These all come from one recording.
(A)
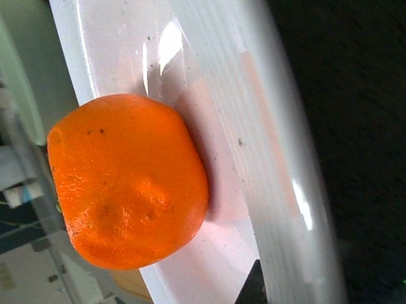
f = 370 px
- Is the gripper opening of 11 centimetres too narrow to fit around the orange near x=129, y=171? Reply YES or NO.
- NO
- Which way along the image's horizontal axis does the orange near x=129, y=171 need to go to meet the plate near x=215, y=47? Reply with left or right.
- right
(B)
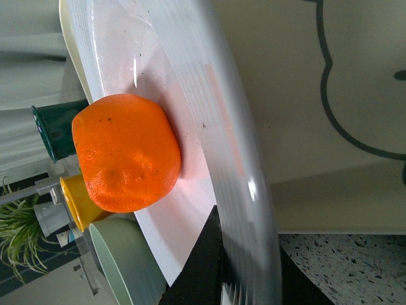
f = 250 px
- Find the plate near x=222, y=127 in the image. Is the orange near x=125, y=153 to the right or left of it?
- left
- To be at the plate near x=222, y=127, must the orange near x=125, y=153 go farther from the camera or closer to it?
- closer
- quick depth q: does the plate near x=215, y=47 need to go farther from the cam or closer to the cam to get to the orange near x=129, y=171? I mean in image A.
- farther
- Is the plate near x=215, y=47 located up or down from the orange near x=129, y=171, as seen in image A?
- up
